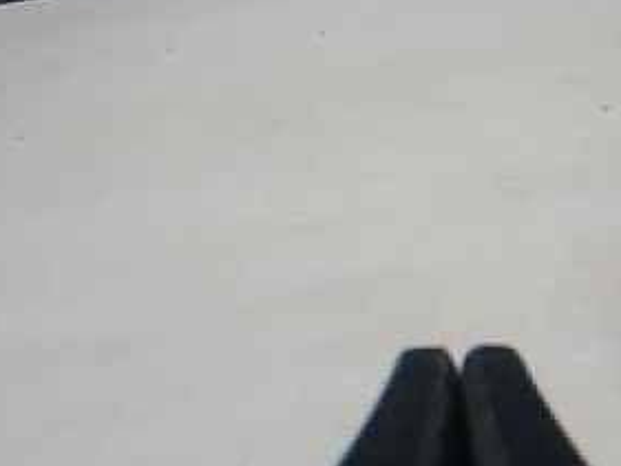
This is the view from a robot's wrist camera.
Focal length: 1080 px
The vector from the surface at (272, 60) to the surface at (533, 69) has a length of 0.140m.
The range offset of the surface at (93, 7) beyond the surface at (496, 109) is 0.171m.
Along the camera's viewing axis, the surface at (272, 60) is 0.572m out.
The surface at (533, 69) and the surface at (445, 336) differ in depth, and the closer of them is the surface at (445, 336).
The photo places the surface at (266, 453) at a depth of 0.356m.
In camera coordinates, the surface at (544, 32) has a depth of 0.545m.
The segment joining the surface at (496, 109) and the surface at (544, 32) has a length of 0.078m.
